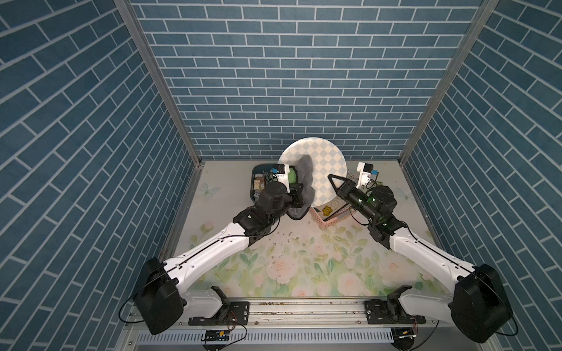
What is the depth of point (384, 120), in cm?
107.3
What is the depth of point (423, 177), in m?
1.086
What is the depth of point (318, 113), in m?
1.038
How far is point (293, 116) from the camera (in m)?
1.042
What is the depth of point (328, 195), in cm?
74.0
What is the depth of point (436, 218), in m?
0.995
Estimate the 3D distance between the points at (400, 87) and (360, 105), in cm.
17.7
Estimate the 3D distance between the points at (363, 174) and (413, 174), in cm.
64.3
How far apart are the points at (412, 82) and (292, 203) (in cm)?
76.1
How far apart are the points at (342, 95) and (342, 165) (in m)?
0.406
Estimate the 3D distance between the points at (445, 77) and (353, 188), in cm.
66.2
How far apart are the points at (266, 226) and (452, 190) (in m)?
0.810
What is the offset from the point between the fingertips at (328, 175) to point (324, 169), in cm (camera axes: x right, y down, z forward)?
-1.3, -2.0, 0.7
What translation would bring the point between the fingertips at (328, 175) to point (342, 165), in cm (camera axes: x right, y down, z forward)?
4.6, -3.4, -0.6
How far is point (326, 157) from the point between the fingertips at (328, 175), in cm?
6.5
